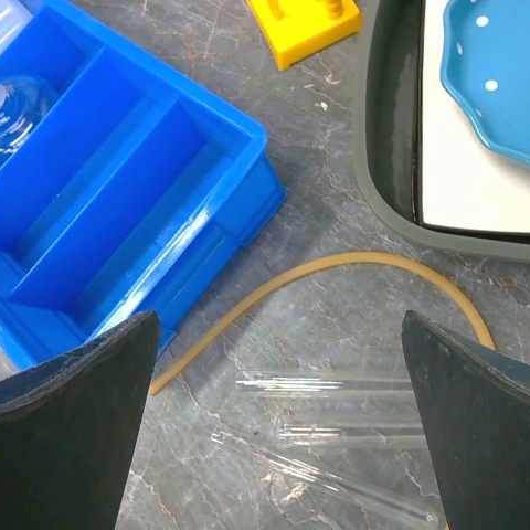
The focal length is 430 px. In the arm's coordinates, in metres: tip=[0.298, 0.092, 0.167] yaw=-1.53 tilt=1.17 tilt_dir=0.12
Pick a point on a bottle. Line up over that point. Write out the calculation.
Bottle: at (8, 109)
Spot straight below the gripper: (324, 360)
Gap right in the picture ≈ -0.224 m
Gap up in the picture ≈ 0.184 m
Picture right, in the arm's axes = (cos(yaw), sin(yaw)) = (cos(-1.53), sin(-1.53)) = (0.041, -0.999)
Picture up, in the arm's axes = (-sin(yaw), cos(yaw)) = (0.999, 0.041)
Move = gap right × picture right + gap up × picture up = -0.224 × (0.041, -0.999) + 0.184 × (0.999, 0.041) = (0.175, 0.231) m
Target = tip + move = (0.298, 0.092) + (0.175, 0.231) = (0.473, 0.323) m
Distance to move = √(0.175² + 0.231²) = 0.290 m
Lined up to begin with (within 0.02 m)? 0.290 ≥ 0.02, so no
